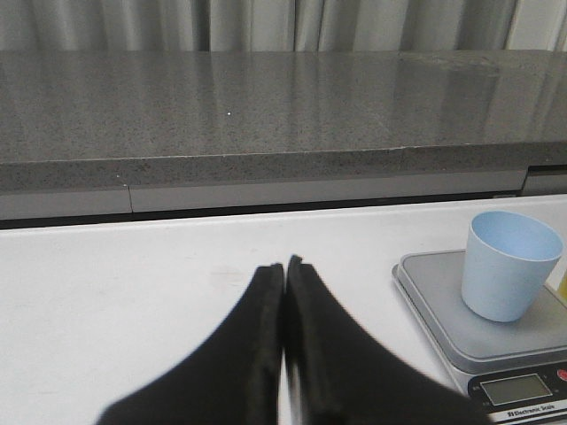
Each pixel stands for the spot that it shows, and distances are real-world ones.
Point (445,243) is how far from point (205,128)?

~14.6 in

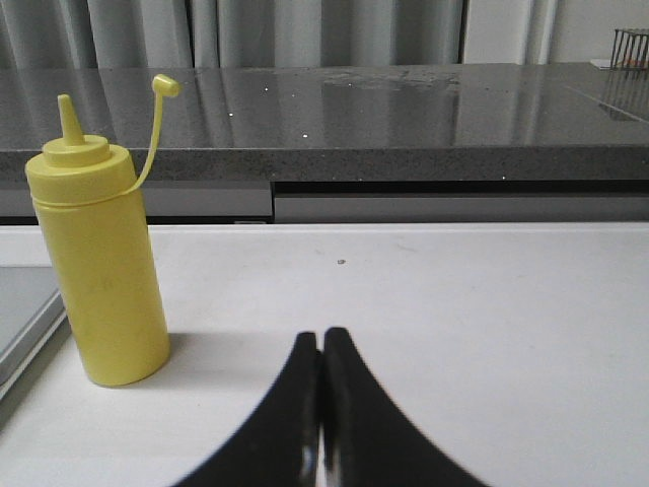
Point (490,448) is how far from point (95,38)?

~45.0 in

